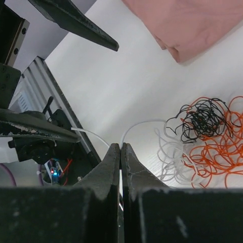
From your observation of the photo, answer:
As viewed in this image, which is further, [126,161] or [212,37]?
[212,37]

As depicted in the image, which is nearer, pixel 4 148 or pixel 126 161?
pixel 126 161

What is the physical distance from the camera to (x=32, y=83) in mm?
631

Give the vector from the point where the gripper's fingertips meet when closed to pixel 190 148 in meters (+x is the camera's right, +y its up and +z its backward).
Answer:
(0.119, -0.028, -0.220)

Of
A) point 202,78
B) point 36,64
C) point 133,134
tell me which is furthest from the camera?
point 36,64

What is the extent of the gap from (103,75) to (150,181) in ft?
1.457

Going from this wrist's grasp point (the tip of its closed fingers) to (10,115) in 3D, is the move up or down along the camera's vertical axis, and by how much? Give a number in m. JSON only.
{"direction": "up", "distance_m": 0.023}

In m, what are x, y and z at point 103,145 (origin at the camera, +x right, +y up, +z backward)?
(-0.038, -0.050, -0.462)

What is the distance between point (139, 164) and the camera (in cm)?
10.3

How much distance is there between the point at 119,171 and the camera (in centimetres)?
9.7

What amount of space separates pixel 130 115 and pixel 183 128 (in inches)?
4.45

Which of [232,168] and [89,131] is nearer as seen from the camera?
[232,168]

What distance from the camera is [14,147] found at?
1.208 ft

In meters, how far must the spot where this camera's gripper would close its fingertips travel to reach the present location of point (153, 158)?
0.263

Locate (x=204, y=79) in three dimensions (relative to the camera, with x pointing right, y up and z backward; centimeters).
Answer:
(14.8, 7.4, -38.7)

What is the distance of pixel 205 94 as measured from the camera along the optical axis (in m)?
0.380

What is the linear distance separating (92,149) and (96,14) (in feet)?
1.138

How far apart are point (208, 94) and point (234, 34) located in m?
0.114

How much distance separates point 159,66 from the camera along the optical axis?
1.434ft

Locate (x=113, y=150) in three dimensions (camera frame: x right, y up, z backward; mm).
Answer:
(-4, -17, -125)

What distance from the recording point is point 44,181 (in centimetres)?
51.4

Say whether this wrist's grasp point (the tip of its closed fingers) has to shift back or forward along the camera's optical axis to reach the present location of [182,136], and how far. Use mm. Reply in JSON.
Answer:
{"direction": "forward", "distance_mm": 233}

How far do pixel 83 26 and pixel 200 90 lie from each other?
0.896ft

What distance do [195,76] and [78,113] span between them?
274 millimetres

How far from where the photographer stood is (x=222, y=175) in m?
0.337

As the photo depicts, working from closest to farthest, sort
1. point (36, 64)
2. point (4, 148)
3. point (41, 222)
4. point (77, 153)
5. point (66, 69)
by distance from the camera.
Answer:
point (41, 222) < point (4, 148) < point (77, 153) < point (66, 69) < point (36, 64)

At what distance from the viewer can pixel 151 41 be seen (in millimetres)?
459
